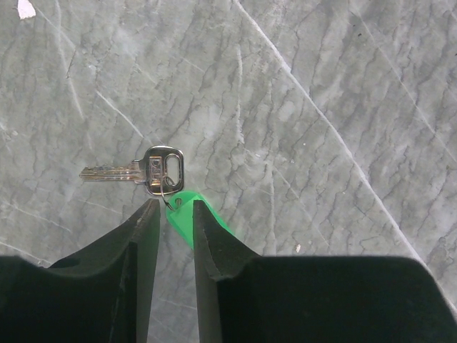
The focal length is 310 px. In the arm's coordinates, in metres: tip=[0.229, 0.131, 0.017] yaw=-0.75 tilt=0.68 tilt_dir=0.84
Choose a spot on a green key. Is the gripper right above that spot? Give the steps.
Green key: at (159, 172)
Going straight down, the gripper lands at: (175, 200)
Offset right in the picture ≈ -0.009 m
Offset up in the picture ≈ 0.015 m
Picture right, in the arm's axes = (cos(yaw), sin(yaw)) = (cos(-0.75), sin(-0.75)) = (0.732, -0.682)
Picture up, in the arm's axes = (-sin(yaw), cos(yaw)) = (0.682, 0.732)
Move = offset right * picture right + offset up * picture up = -0.009 * (0.732, -0.682) + 0.015 * (0.682, 0.732) = (0.004, 0.017) m
Target = tip + move = (0.229, 0.131) + (0.004, 0.017) = (0.233, 0.148) m
Distance to move = sqrt(0.004^2 + 0.017^2) = 0.017 m
Lined up (within 0.02 m)? 0.017 < 0.02, so yes
